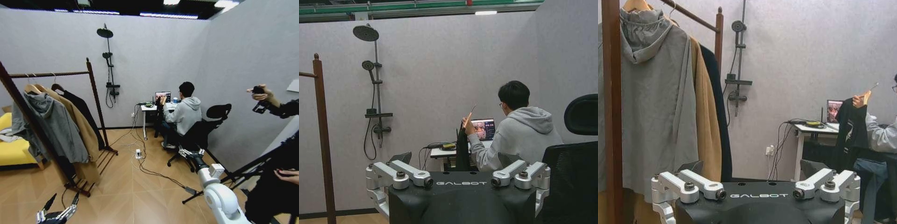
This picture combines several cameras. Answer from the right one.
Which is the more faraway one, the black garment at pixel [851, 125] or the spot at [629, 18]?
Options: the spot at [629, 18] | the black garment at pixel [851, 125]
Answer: the black garment at pixel [851, 125]
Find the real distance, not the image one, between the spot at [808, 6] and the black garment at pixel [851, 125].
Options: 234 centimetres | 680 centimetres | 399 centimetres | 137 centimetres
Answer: 137 centimetres
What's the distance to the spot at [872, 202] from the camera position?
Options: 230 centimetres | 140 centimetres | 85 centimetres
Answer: 140 centimetres
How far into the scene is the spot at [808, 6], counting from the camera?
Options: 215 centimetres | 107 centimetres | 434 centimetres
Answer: 215 centimetres
